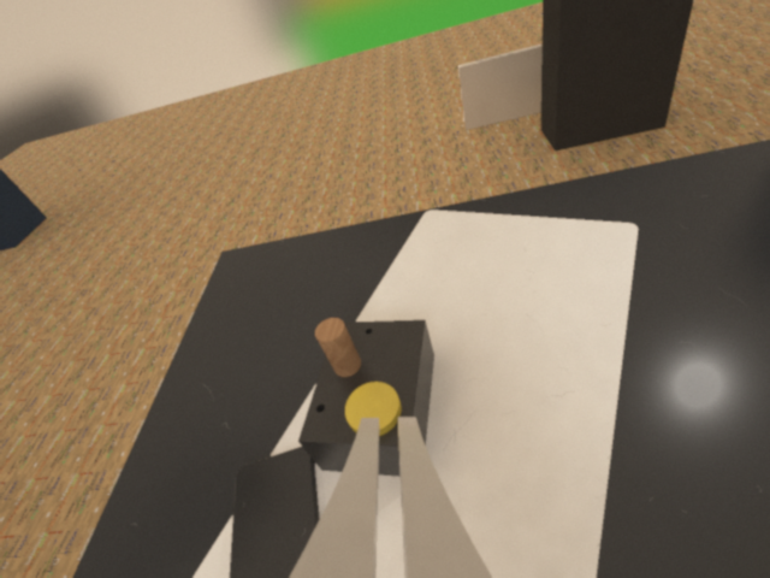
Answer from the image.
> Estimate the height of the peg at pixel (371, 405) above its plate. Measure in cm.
about 0.8cm
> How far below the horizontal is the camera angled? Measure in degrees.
about 42 deg
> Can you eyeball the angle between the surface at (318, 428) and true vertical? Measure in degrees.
about 90 deg
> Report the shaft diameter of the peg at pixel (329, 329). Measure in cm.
about 2.4cm
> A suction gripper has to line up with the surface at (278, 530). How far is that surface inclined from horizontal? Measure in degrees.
about 0 deg
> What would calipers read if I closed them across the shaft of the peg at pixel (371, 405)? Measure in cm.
about 4.2cm
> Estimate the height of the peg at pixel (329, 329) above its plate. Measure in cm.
about 4.8cm
